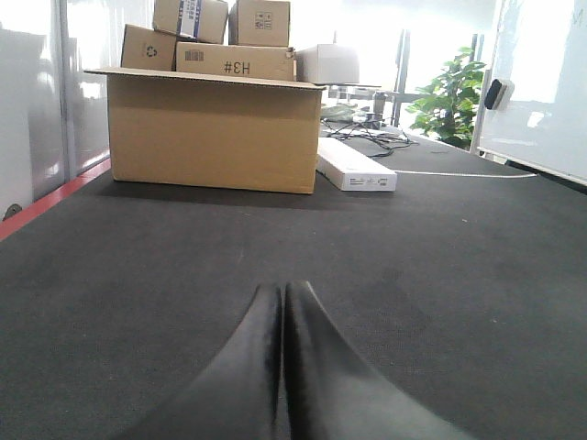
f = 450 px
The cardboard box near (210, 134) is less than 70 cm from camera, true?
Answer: no
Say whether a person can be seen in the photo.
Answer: No, nobody can be seen in the photo.
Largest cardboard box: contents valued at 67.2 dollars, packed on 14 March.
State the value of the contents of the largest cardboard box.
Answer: The contents of the largest cardboard box are valued at 67.2 dollars.
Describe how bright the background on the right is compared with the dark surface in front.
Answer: Much brighter, almost washed out.
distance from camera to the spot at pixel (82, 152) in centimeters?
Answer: Around 111.1 cm.
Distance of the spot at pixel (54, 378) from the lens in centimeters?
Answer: 37.7 cm or so.
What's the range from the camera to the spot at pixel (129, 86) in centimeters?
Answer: Roughly 91.8 cm.
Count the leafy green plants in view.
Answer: There is one leafy green plant.
